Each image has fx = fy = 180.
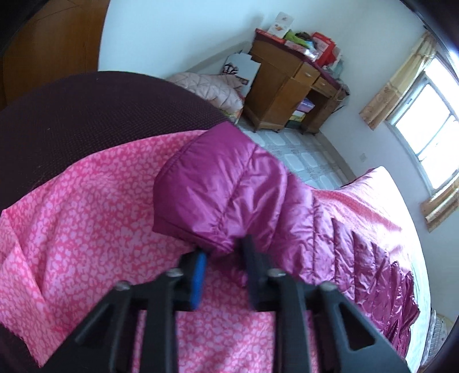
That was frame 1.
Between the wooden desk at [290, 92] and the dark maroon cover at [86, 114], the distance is 1334 millimeters.
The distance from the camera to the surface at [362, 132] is 1356 millimeters.
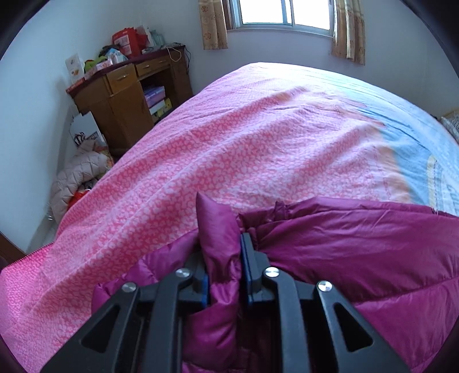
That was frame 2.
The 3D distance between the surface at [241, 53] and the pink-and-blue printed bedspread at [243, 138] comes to 1682 millimeters.
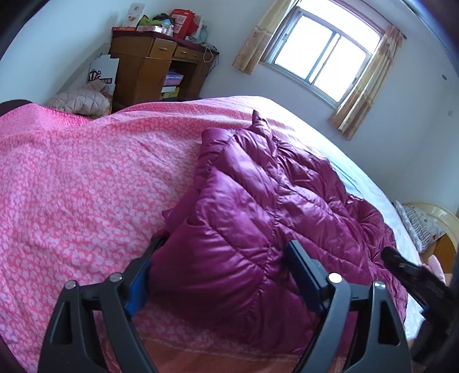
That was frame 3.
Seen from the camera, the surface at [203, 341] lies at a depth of 78 millimeters.
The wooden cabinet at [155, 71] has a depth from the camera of 1049 millimeters.
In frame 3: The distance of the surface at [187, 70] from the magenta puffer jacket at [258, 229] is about 1958 millimeters.
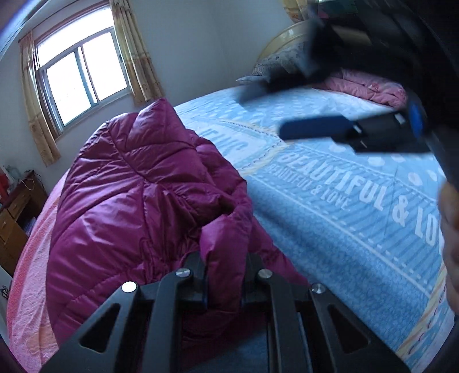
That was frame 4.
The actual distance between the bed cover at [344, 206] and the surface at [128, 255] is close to 222 millimeters.
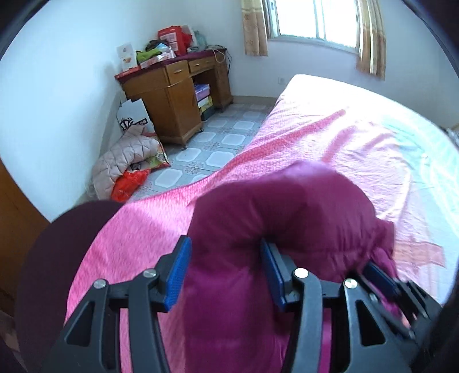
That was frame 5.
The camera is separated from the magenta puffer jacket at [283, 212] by 101 millimeters.
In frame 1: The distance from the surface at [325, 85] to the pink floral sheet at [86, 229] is 1778 millimeters.
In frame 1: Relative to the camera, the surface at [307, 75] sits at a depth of 963 millimeters.
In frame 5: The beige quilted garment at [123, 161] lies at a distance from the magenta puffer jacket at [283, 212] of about 1244 millimeters.
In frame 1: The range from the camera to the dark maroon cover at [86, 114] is 142 millimeters.
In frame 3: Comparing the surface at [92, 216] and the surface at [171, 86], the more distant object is the surface at [171, 86].
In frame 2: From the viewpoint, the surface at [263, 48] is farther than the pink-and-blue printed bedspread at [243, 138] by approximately 984 millimeters.
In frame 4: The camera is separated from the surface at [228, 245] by 86 millimeters.
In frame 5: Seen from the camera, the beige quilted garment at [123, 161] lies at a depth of 1070 millimeters.
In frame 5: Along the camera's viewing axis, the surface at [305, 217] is 97 millimeters out.
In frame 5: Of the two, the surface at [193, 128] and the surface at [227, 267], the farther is the surface at [193, 128].
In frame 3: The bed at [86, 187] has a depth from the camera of 102 millimeters.
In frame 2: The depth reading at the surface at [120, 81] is 852 millimeters.
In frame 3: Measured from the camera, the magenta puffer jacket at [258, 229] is 104 millimeters away.
